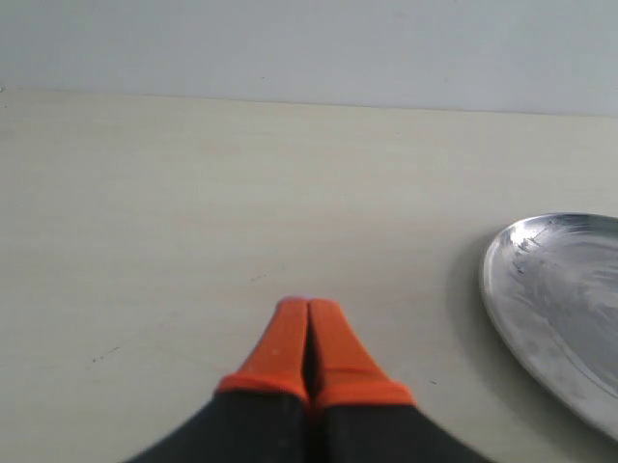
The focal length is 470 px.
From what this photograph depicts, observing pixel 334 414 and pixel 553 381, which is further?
pixel 553 381

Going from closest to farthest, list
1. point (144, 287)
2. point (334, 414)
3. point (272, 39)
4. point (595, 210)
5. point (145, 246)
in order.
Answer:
point (334, 414) < point (144, 287) < point (145, 246) < point (595, 210) < point (272, 39)

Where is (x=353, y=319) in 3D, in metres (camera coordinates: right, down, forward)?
(0.034, 0.080, 0.345)

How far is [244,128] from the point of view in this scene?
58.5 cm

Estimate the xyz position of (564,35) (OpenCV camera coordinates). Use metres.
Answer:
(0.331, -0.225, 0.618)

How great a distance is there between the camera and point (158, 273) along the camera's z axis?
1.218 feet

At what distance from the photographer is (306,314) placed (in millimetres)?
106

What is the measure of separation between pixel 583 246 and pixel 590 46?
0.343 meters

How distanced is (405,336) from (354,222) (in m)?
0.133

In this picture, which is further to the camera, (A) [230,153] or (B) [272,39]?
(B) [272,39]

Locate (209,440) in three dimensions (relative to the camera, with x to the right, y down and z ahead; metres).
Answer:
(-0.013, 0.030, 0.062)

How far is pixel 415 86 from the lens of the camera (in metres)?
0.654

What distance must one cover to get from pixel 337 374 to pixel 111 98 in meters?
0.628

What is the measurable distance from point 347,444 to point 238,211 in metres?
0.388

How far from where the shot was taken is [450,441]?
66mm

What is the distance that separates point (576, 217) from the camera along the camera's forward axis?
439 mm

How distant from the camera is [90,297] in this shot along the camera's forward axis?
347 millimetres

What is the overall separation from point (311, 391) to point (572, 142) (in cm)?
62.3

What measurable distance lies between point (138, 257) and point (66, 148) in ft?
0.687

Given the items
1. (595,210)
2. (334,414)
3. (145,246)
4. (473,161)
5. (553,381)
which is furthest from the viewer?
(473,161)

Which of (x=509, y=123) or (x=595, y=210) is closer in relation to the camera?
(x=595, y=210)

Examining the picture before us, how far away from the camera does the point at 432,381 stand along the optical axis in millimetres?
308

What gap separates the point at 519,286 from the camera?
1.229ft
